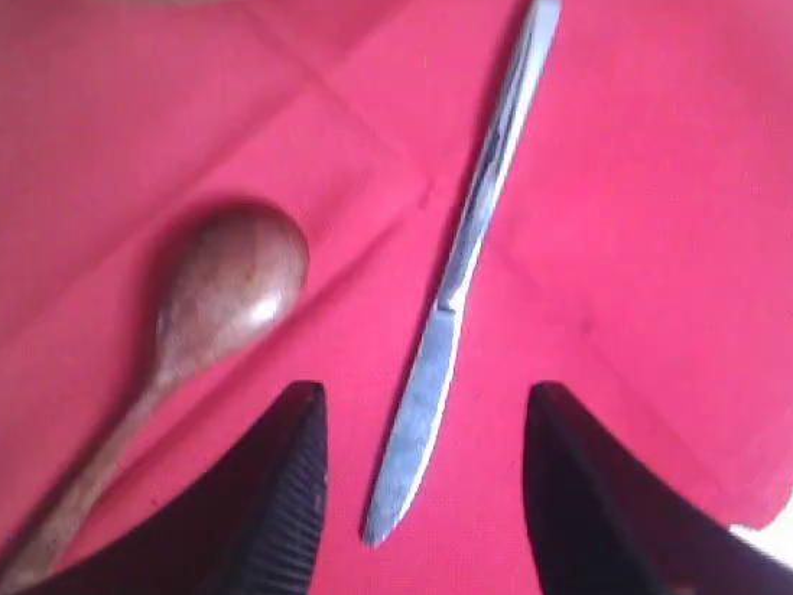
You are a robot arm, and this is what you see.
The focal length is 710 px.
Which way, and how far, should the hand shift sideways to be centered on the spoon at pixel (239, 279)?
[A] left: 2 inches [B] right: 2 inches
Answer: [A] left: 2 inches
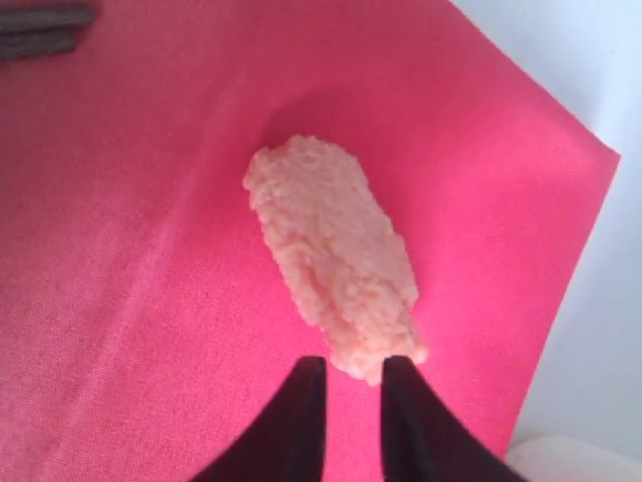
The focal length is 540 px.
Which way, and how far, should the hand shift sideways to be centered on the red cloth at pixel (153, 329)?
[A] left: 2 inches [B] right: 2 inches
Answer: [A] left: 2 inches
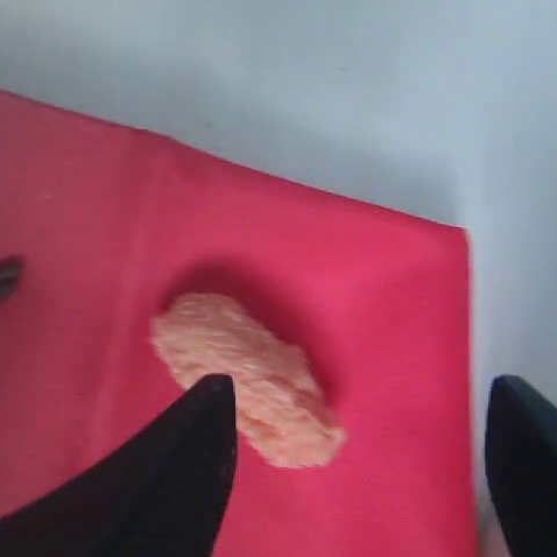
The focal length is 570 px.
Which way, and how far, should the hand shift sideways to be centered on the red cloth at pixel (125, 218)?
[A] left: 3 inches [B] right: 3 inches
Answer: [A] left: 3 inches
